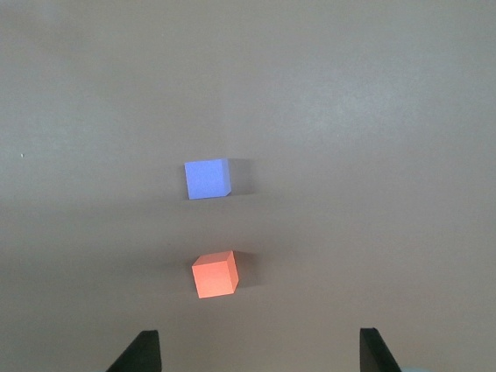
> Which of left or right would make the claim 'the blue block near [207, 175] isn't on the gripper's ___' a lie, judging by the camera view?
left
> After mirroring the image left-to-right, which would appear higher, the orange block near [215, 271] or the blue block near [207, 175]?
the blue block
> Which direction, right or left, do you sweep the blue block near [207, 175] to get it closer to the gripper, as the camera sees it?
right
